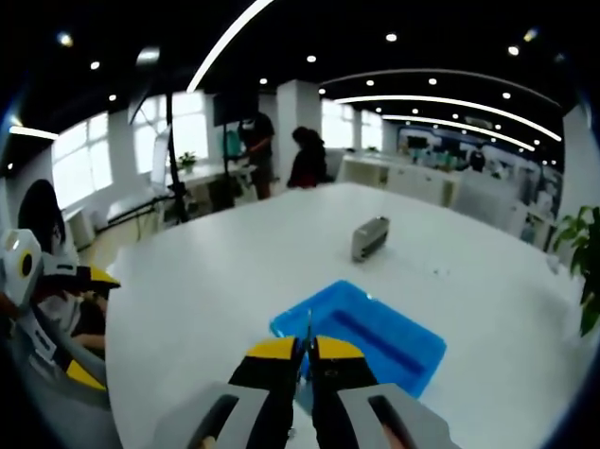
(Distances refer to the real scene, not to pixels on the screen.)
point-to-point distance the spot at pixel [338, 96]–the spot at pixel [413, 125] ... 241.5 cm
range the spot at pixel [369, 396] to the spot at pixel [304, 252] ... 38.7 cm
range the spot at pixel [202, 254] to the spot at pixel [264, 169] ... 217.9 cm
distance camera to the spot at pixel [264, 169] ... 245.6 cm
